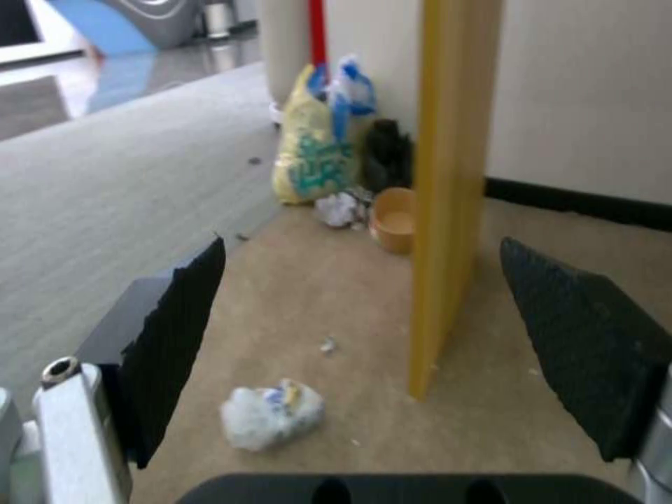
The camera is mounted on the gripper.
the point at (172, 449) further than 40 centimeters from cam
Yes.

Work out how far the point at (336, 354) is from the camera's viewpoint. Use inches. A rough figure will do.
It's 25 inches away.

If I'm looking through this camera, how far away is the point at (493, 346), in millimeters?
Depth: 605 millimeters.

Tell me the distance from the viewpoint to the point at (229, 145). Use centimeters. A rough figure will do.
Maybe 159 centimeters.

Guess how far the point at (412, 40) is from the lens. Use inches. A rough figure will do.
38 inches.

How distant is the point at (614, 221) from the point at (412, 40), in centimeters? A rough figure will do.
Looks like 64 centimeters.

